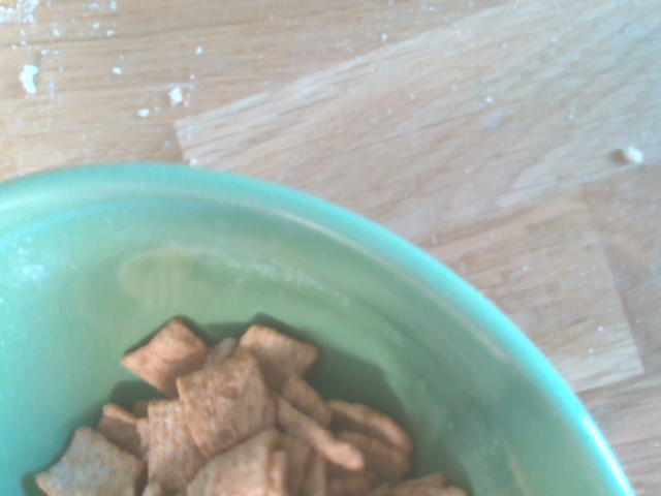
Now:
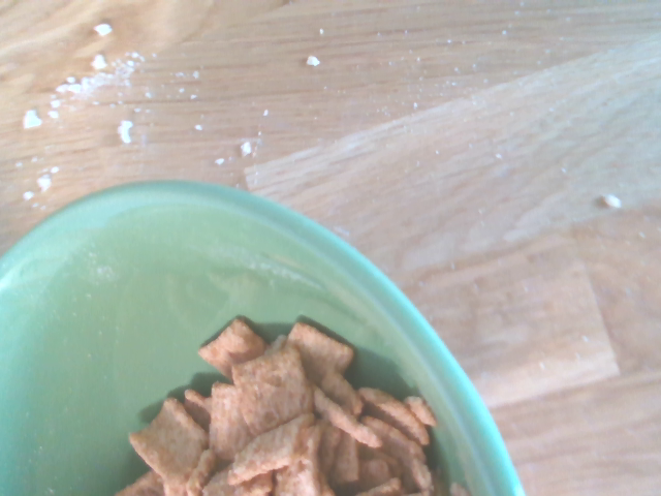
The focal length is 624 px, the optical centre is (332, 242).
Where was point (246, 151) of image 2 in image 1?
[176, 99]
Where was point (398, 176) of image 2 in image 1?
[364, 127]
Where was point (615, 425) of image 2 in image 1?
[637, 437]
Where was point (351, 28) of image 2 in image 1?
out of view
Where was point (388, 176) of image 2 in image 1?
[352, 128]
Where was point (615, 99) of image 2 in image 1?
[636, 25]
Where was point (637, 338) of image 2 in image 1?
out of view
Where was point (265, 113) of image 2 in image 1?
[199, 50]
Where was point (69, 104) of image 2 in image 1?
out of view
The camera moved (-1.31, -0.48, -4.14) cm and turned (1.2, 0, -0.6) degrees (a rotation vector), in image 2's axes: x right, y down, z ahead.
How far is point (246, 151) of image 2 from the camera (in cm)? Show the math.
In image 1: (176, 99)
Lens distortion: small
Without the rotation = (176, 99) rotated by (-1.2, 0, 0.6) degrees = (178, 111)
Parallax in x = 178 - 246 = -68 px
Pixels from centre = 178 - 332 = -154 px
Depth = (focal length * move right - pixels from centre * move ahead) / parallax = (624 * (-1.31) - (-154) * (-4.14)) / (-68) = (-817.44 - 637.56) / (-68) = -1455 / (-68) = 21.4 cm
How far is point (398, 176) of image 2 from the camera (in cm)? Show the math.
In image 1: (364, 127)
Lens distortion: small
Without the rotation = (364, 127) rotated by (-1.2, 0, 0.6) degrees = (365, 141)
Parallax in y = 141 - 176 = -35 px
Pixels from centre = 141 - 242 = -101 px
Depth = (focal length * move down - pixels from centre * move ahead) / parallax = (624 * (-0.48) - (-101) * (-4.14)) / (-35) = (-299.52 - 418.14) / (-35) = -717.66 / (-35) = 20.5 cm
